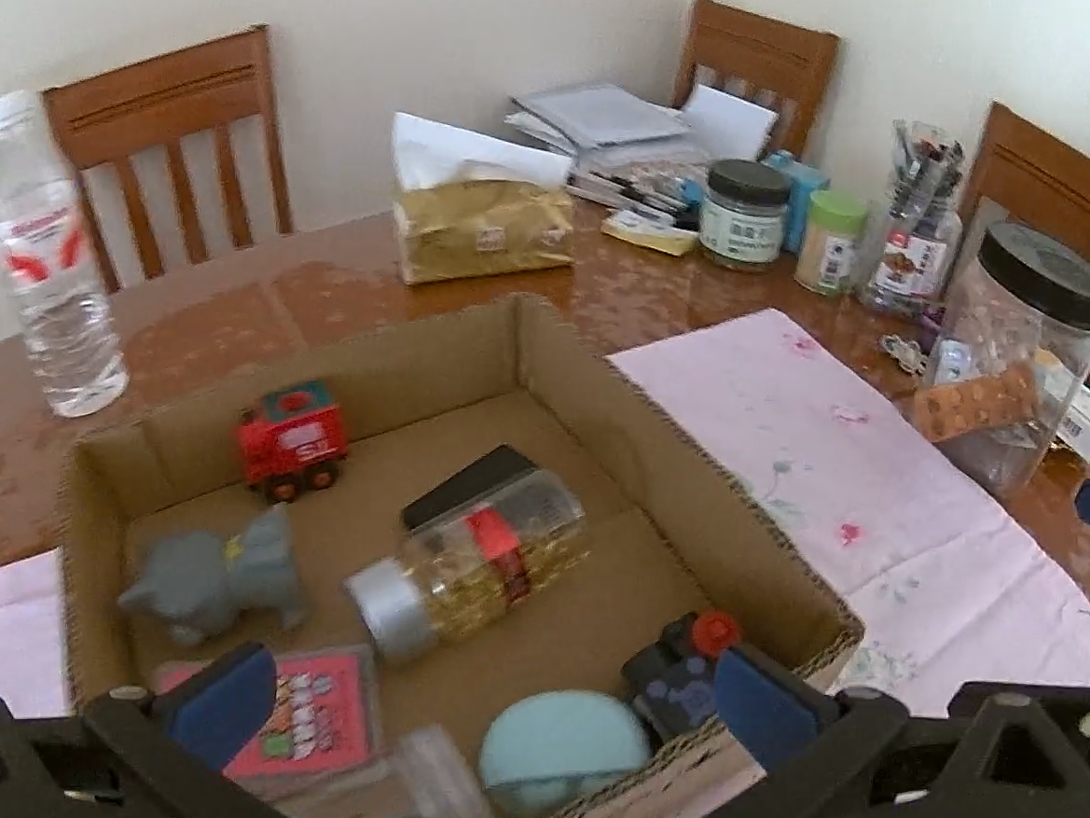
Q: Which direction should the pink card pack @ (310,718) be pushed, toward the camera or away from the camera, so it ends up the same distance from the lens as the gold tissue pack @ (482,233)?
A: away from the camera
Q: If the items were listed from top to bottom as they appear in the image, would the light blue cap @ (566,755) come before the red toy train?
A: no
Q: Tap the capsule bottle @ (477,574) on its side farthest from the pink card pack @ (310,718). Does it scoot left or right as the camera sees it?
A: left
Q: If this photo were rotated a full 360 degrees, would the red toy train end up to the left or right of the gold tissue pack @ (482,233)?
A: left
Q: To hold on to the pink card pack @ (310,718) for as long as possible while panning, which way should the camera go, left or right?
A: left
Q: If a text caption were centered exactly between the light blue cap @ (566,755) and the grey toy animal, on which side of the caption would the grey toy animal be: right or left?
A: left
